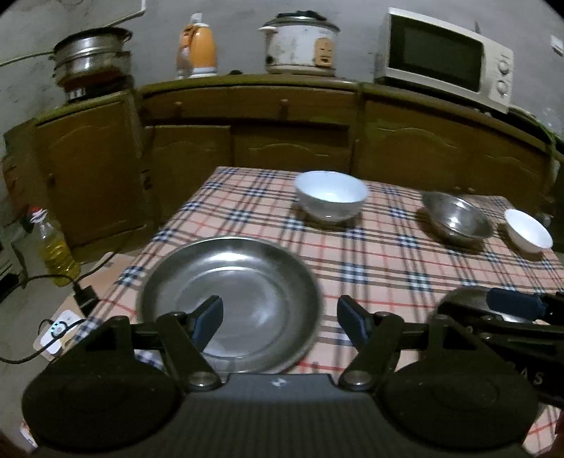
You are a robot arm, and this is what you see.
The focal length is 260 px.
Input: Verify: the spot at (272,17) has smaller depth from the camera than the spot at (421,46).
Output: No
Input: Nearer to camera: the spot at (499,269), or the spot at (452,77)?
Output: The spot at (499,269)
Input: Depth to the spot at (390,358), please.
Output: 3 inches
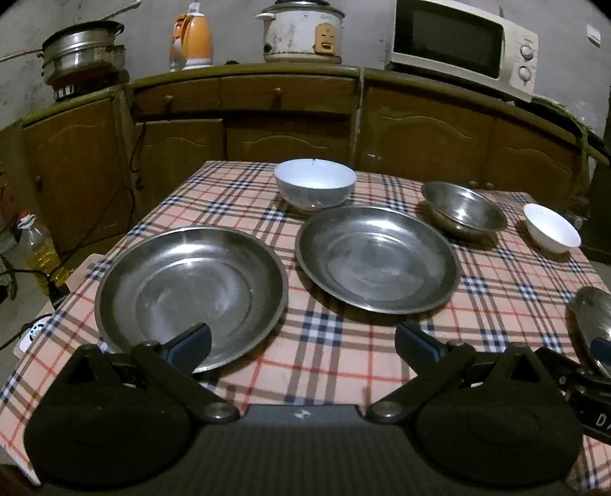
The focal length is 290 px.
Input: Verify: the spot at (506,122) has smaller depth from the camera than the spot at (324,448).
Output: No
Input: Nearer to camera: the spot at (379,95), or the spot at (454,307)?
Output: The spot at (454,307)
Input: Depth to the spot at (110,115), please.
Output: 28 inches
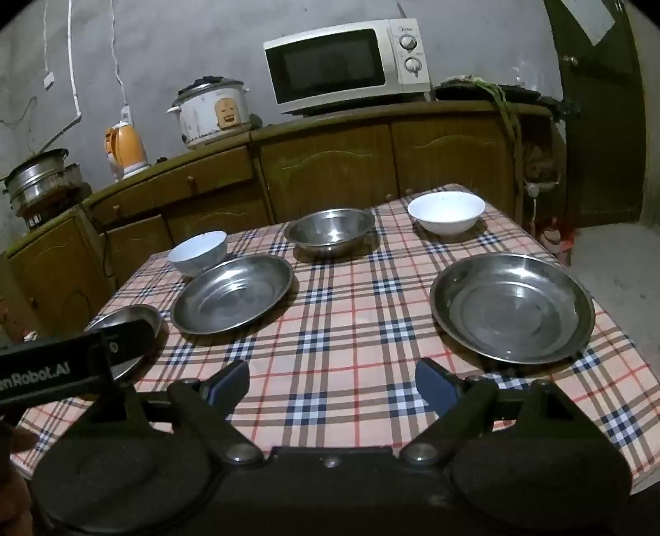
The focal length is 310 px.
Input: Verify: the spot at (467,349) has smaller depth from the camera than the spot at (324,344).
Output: Yes
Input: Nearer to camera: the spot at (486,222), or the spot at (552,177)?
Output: The spot at (486,222)
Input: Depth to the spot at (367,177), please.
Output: 32 inches
